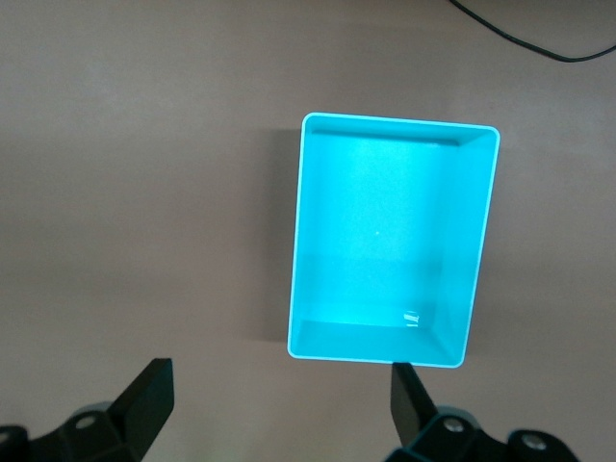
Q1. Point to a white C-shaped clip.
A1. Not found

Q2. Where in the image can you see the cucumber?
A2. Not in frame

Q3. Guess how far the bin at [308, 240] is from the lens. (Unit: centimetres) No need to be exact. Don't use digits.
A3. Fifty-eight centimetres

